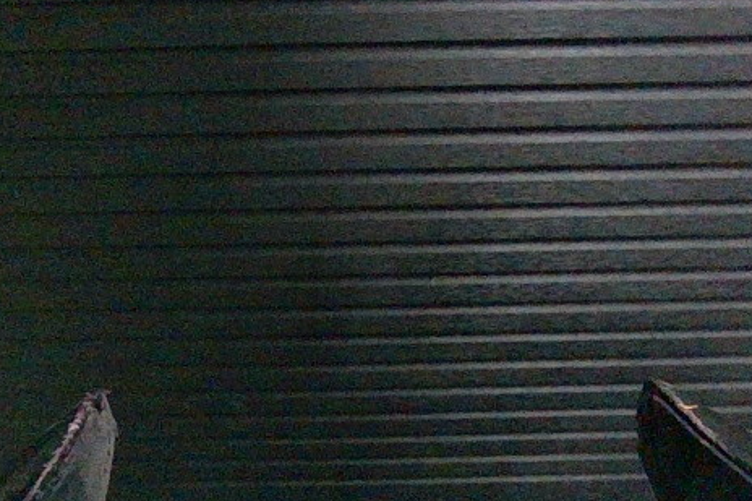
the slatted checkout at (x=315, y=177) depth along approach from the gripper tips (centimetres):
25.7
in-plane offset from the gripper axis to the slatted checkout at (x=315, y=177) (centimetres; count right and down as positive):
-0.6, 7.7
